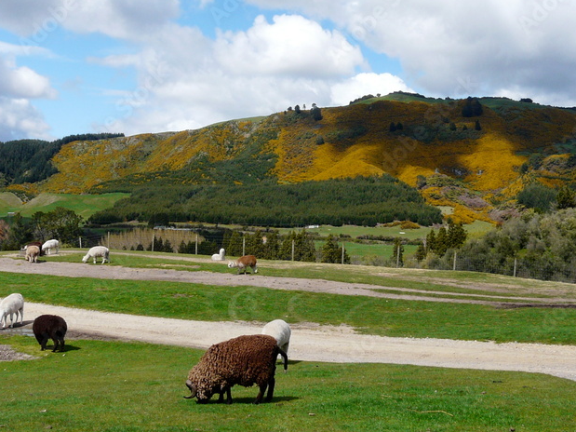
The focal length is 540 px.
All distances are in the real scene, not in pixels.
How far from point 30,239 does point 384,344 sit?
67574 mm

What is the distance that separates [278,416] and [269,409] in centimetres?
72

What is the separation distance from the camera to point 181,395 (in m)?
13.9

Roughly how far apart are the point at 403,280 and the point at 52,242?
117 feet

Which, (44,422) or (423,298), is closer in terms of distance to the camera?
(44,422)

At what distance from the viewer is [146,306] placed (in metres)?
34.1

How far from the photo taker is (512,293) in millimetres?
41286

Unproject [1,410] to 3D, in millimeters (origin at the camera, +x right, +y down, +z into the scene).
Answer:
(-5887, 4001, 11699)

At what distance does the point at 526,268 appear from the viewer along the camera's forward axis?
57336mm

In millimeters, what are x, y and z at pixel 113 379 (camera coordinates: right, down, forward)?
(-5522, 5215, 17868)

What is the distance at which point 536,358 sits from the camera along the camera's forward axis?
22897 mm

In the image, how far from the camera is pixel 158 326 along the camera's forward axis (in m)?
29.5

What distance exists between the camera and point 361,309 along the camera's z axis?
112 ft

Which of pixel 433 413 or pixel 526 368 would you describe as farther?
pixel 526 368

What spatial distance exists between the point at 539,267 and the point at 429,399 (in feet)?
161

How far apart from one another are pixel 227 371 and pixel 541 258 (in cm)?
5368

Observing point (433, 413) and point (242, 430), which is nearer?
point (242, 430)

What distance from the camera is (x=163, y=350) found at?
24131 millimetres

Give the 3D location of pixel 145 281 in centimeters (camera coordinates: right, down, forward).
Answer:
(-1029, 478, 4032)

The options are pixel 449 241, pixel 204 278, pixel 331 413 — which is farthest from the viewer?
pixel 449 241

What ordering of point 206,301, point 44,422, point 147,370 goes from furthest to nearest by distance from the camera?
point 206,301 → point 147,370 → point 44,422

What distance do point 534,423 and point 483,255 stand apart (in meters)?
51.5

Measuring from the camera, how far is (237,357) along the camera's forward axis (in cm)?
1269
